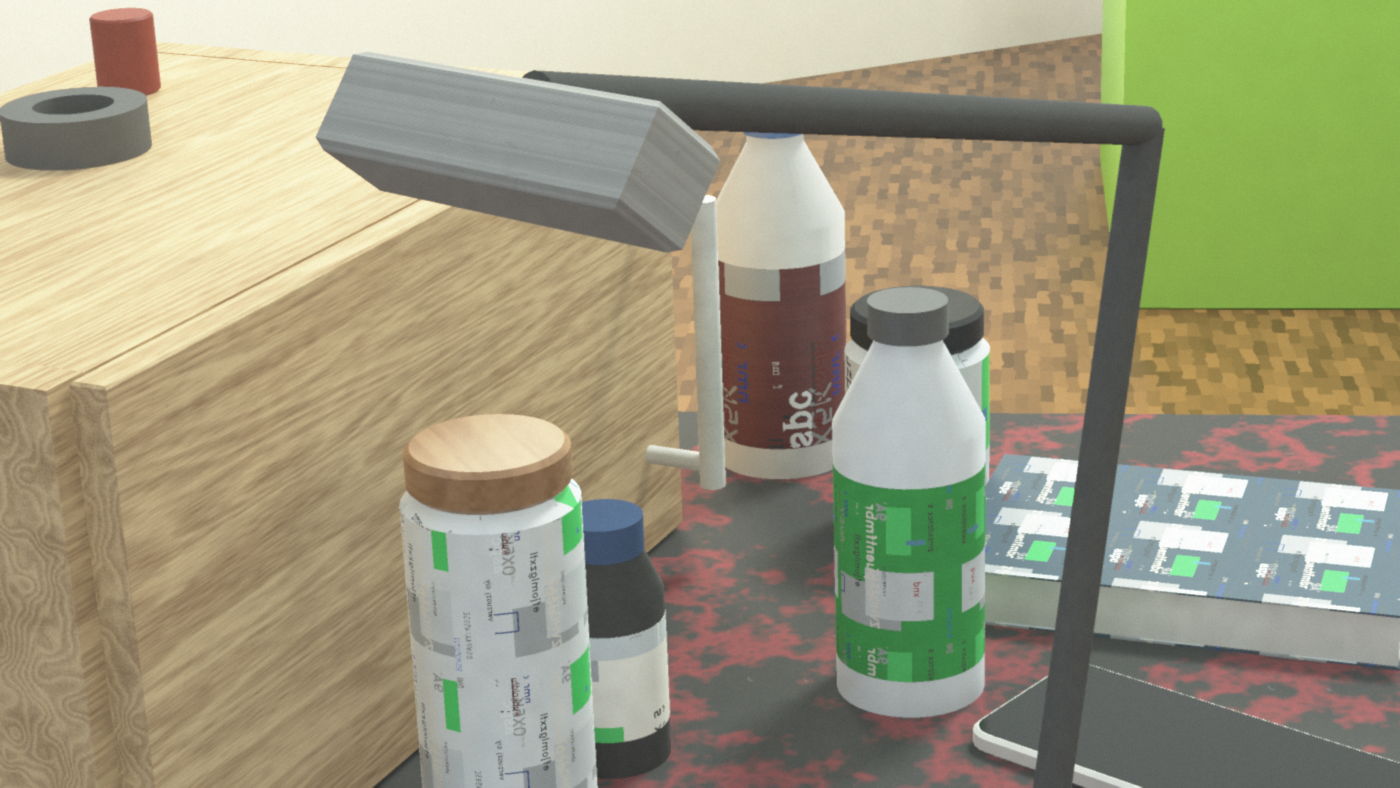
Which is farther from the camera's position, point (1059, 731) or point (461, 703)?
point (461, 703)

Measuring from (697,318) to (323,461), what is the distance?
0.240 m

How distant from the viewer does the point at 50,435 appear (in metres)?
0.788

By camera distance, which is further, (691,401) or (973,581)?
(691,401)

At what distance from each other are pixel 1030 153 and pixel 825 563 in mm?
3037

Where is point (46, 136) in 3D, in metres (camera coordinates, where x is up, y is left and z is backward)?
(0.100, 0.253, -1.013)

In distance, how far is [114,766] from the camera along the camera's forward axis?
836 mm

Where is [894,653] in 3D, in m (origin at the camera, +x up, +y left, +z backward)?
(-0.098, -0.074, -0.989)

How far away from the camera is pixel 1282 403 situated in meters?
3.054

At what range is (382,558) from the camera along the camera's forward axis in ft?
3.091

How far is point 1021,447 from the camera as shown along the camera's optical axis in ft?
4.102

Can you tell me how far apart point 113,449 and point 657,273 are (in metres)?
0.370

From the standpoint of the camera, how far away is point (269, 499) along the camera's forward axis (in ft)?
2.859

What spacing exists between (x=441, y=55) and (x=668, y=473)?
3.250 m

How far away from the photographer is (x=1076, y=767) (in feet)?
3.089

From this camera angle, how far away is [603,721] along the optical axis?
37.51 inches

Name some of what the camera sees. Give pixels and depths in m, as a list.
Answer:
- bottle (780,309): 1.194 m
- cylinder (125,49): 1.115 m
